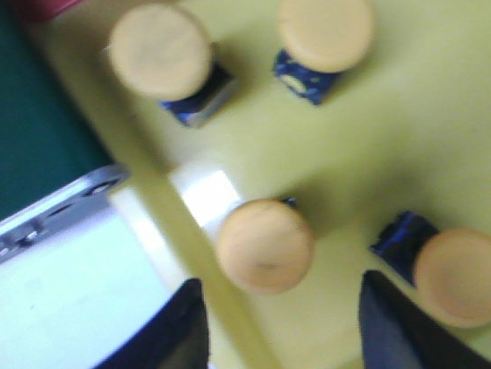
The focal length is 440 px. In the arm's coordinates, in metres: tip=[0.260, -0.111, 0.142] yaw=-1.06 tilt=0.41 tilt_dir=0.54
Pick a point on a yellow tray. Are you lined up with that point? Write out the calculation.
Yellow tray: at (425, 126)
Where the gripper would land: (291, 277)
Gap right in the image ~ 0.077 m
Gap up in the image ~ 0.072 m
Image right, in the arm's axes = (cos(yaw), sin(yaw)) = (cos(-1.06), sin(-1.06)) = (0.489, -0.872)
Image up, in the arm's axes = (-sin(yaw), cos(yaw)) = (0.872, 0.489)
Move = gap right * image right + gap up * image up = 0.077 * (0.489, -0.872) + 0.072 * (0.872, 0.489) = (0.100, -0.032) m
New position = tip + move = (0.260, -0.111) + (0.100, -0.032) = (0.360, -0.143) m
Length of the move = sqrt(0.100**2 + (-0.032)**2) = 0.105 m
Lined up (within 0.02 m)? 0.105 >= 0.02, so no
